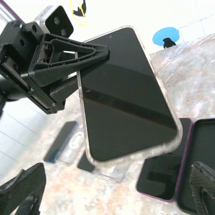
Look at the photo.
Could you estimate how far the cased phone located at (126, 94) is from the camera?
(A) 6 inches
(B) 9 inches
A
